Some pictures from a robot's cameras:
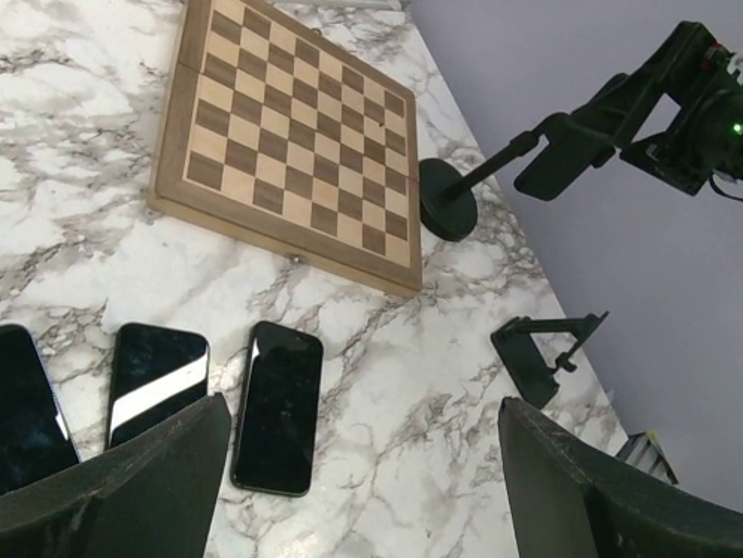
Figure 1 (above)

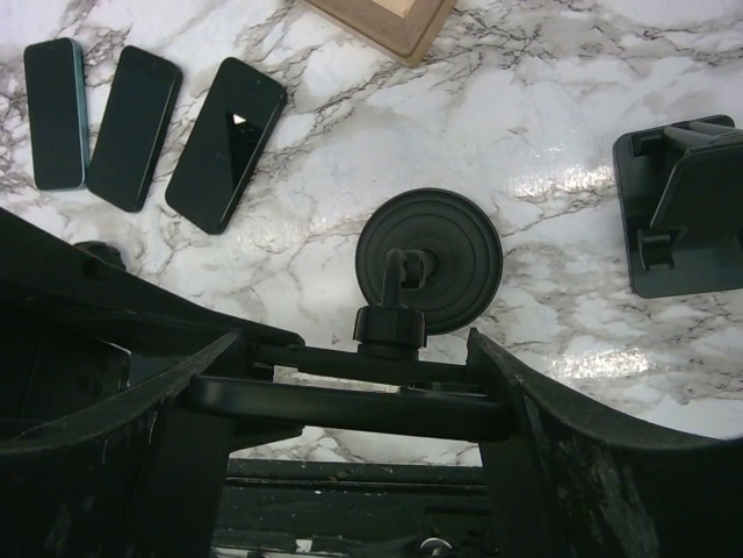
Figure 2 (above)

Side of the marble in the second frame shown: right.
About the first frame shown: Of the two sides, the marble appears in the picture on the left.
